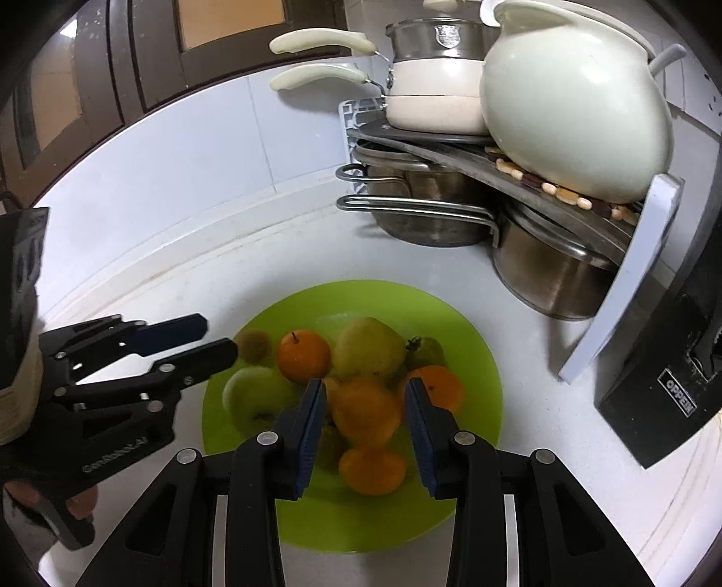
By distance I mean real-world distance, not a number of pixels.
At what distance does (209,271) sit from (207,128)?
0.692 ft

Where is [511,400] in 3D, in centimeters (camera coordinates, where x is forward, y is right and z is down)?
(18.0, 11.0, 6.8)

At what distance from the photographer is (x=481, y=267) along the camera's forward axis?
28.9cm

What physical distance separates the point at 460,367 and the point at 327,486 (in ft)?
0.403

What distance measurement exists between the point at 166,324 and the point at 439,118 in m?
0.288

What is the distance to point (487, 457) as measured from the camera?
0.217 feet

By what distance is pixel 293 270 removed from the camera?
322 millimetres

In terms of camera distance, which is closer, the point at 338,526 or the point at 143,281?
the point at 338,526

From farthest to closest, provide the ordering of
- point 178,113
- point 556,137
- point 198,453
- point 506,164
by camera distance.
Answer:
point 178,113, point 506,164, point 556,137, point 198,453

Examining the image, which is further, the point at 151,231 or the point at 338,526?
the point at 151,231

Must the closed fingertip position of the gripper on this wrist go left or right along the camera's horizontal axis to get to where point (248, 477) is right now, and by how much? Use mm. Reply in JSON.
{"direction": "left", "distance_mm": 31}

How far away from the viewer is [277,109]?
31.0 cm

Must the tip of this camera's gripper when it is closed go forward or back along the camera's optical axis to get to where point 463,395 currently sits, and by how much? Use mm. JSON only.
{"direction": "forward", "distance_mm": 28}

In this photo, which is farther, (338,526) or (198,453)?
(338,526)

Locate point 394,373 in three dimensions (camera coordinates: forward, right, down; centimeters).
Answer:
(17.6, 1.9, 4.1)

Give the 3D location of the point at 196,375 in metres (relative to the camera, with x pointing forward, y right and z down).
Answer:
(0.120, -0.086, 0.033)

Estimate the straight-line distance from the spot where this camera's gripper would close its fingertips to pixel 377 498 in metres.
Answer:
0.076

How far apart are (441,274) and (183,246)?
38.2cm

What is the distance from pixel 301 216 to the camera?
424 mm

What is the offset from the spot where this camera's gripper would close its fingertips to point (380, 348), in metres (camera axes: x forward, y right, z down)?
(0.045, 0.008, -0.013)

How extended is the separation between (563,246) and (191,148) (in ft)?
1.503

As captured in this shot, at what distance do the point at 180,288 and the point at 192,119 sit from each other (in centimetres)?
24.5

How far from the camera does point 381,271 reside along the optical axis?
0.302 metres

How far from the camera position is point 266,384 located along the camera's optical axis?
161mm

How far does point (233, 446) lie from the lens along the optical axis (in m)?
0.164

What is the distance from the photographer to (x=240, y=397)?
0.508ft

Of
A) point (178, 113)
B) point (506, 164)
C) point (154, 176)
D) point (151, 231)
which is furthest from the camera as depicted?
point (151, 231)
